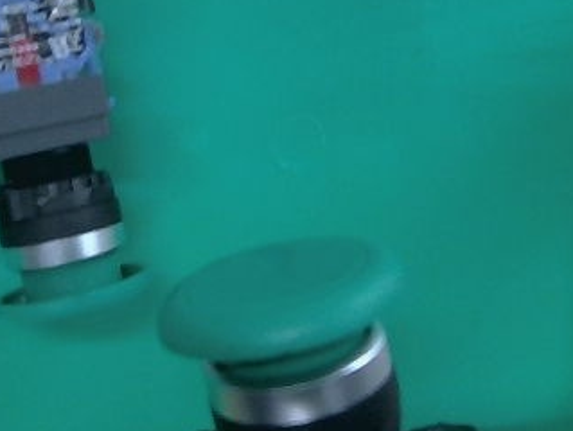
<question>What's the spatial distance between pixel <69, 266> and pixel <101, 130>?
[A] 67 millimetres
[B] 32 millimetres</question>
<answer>B</answer>
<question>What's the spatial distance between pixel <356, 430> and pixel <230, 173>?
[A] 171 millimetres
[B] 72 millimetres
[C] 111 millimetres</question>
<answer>C</answer>
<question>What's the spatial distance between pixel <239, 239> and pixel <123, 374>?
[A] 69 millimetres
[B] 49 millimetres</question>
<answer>B</answer>
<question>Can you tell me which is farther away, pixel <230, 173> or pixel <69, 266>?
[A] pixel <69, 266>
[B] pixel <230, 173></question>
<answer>B</answer>
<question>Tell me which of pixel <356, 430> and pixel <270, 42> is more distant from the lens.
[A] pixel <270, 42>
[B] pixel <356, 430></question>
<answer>A</answer>
